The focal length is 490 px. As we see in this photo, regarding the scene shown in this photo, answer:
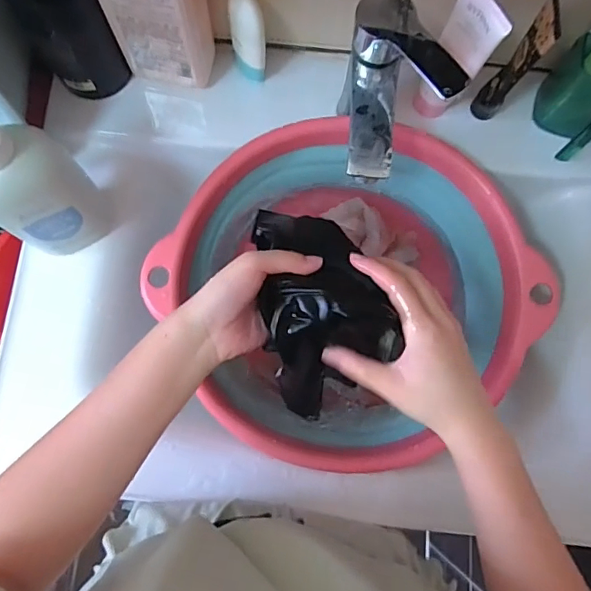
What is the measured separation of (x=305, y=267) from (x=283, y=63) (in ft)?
0.999

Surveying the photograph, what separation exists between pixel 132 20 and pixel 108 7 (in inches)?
0.88

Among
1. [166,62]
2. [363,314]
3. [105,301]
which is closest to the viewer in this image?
[363,314]

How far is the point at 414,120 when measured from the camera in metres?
0.560

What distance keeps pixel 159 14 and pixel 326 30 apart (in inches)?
6.73

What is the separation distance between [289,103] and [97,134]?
22.4cm

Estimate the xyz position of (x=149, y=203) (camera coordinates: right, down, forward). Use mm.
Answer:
(-175, -111, 585)

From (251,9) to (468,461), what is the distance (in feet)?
1.434

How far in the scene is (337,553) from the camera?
333 millimetres

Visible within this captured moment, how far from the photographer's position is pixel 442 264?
1.924 feet

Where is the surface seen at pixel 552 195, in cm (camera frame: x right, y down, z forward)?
(30.5, -11.9, 59.2)

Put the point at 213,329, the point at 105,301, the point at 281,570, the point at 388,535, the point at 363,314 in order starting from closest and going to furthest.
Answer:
the point at 281,570, the point at 213,329, the point at 363,314, the point at 388,535, the point at 105,301

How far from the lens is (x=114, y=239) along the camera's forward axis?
55.9cm

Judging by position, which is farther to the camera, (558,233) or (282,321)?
(558,233)

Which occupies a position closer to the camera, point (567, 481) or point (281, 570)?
point (281, 570)

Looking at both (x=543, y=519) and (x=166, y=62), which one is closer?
(x=543, y=519)

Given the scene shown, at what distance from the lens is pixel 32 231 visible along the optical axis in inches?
17.52

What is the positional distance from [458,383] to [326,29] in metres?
0.377

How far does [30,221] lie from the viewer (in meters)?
0.429

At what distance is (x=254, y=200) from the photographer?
1.848ft

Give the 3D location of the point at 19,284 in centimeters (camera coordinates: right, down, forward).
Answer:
(-29.4, -1.2, 51.6)

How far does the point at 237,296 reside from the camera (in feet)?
1.148

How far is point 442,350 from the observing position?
1.165ft
